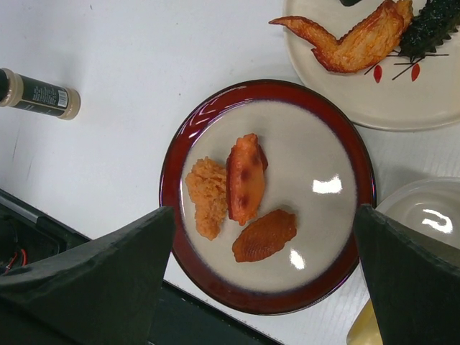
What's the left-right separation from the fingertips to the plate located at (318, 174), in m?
Should be 0.045 m right.
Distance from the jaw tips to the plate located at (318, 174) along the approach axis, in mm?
The plate located at (318, 174) is 87 mm ahead.
